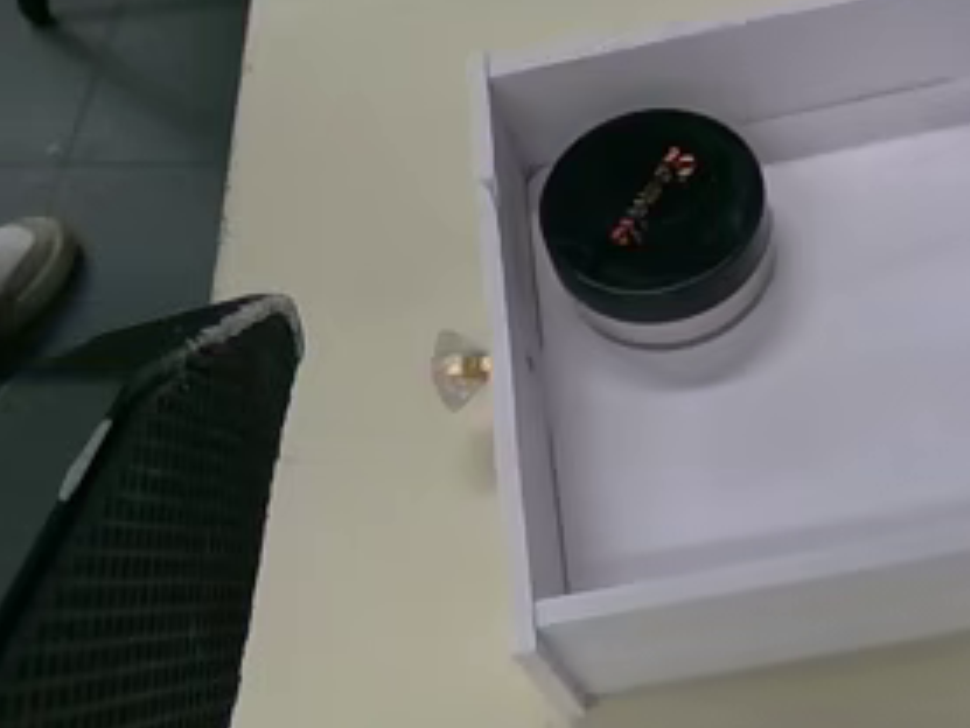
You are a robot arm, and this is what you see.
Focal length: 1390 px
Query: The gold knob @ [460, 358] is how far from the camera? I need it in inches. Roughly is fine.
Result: It's 12 in away.
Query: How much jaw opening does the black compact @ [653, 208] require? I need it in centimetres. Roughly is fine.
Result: About 5 cm, judging by the image.
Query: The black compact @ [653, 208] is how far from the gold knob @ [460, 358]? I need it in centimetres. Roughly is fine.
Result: That's roughly 6 cm.
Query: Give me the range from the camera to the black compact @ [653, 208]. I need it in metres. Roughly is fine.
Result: Estimated at 0.31 m.
